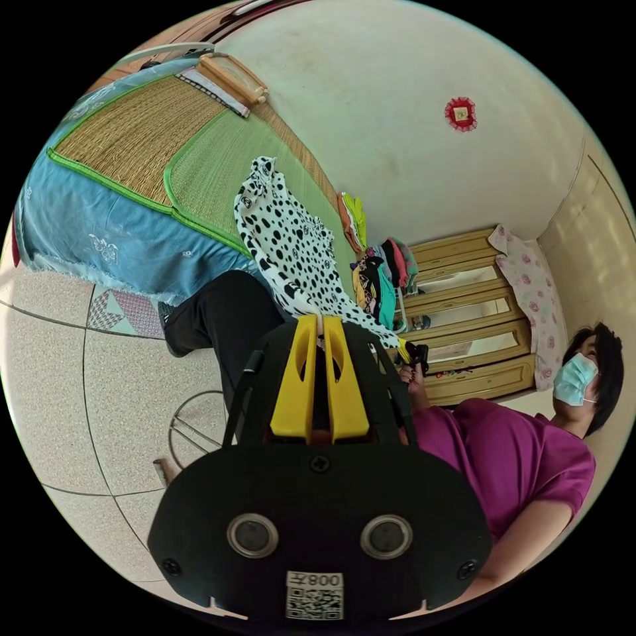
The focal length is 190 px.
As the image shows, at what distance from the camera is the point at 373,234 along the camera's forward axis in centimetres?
207.7

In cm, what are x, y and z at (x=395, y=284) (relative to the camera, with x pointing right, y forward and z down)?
(84.5, 198.7, -45.0)

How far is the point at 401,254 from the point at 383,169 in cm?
90.9

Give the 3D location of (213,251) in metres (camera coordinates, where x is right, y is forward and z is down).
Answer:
(-0.264, 0.392, -0.178)

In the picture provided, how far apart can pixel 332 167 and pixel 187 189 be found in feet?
4.57

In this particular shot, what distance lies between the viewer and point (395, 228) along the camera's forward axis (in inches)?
77.94

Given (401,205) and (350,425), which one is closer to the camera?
(350,425)

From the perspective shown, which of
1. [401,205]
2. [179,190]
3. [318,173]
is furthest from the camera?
[401,205]

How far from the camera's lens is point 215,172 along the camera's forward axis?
362 mm

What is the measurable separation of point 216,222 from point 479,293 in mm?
2610

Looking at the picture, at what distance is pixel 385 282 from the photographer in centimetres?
136.1

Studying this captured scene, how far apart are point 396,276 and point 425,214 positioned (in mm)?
843

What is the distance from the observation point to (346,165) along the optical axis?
1.19m

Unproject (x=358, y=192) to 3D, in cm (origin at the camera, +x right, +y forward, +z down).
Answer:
(35.1, 147.1, -123.4)

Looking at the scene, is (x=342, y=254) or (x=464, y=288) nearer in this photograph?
(x=342, y=254)

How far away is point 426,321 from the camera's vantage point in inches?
83.82

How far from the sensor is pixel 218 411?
35.75 inches

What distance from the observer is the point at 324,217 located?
106.6 cm

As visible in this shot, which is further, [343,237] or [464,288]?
[464,288]

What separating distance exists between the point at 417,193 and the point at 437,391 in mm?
2166

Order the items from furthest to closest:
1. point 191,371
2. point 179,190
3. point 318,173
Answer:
1. point 318,173
2. point 191,371
3. point 179,190

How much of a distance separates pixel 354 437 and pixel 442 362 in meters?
2.33

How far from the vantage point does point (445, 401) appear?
5.984 feet
